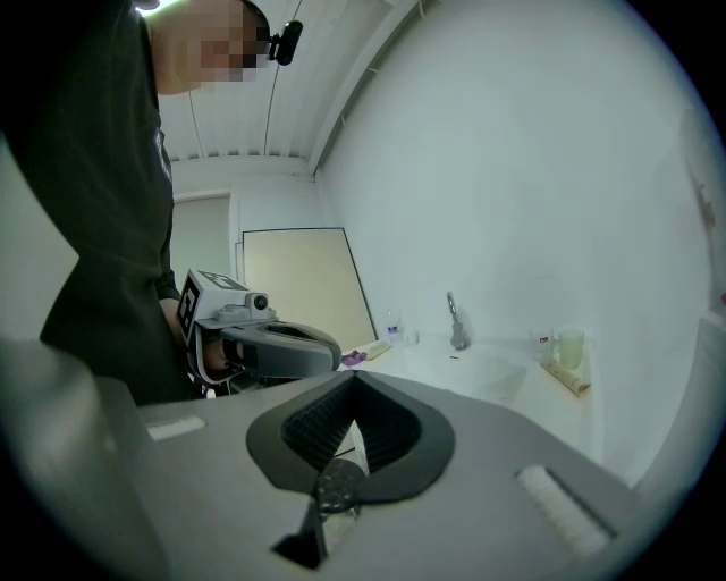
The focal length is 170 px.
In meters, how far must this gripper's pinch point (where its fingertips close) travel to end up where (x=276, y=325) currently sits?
0.11

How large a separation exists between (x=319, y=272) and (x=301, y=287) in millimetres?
194

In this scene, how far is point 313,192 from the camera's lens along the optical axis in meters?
1.89

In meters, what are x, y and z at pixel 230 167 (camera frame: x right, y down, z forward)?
(-1.588, -1.432, 1.511)

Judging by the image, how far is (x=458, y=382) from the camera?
1.907 ft

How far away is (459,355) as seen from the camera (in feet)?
2.16

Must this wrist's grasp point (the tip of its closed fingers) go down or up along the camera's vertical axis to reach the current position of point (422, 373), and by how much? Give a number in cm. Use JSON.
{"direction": "down", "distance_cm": 36.0}

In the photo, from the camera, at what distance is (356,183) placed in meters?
1.30

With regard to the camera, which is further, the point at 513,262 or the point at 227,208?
the point at 227,208

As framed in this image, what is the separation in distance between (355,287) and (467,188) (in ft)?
3.61

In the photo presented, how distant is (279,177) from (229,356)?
2303 mm

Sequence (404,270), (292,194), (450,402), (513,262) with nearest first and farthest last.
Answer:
(450,402) → (513,262) → (404,270) → (292,194)

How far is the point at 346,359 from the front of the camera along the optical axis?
0.85 m

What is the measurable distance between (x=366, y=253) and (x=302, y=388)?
1.30m

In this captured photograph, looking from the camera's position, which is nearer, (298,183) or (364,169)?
(364,169)

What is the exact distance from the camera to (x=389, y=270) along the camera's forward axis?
1.15 metres

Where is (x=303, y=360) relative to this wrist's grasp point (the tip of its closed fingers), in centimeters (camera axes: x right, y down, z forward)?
(-3.6, 0.1, 0.9)

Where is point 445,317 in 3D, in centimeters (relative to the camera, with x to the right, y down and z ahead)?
(42.3, 16.0, 82.0)

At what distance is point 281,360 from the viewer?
0.370 feet

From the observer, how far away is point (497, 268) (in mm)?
575

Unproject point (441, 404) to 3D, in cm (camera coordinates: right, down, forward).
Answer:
(3.4, 5.1, 6.1)

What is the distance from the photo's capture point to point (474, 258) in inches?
25.68

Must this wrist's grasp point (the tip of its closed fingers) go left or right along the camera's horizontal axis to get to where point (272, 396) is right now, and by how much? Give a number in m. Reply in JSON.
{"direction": "left", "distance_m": 0.035}

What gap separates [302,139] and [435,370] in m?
2.60

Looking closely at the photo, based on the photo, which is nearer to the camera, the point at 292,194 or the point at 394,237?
the point at 394,237

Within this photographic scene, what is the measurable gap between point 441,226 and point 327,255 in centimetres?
96.9

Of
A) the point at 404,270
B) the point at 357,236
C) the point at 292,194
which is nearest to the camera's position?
the point at 404,270
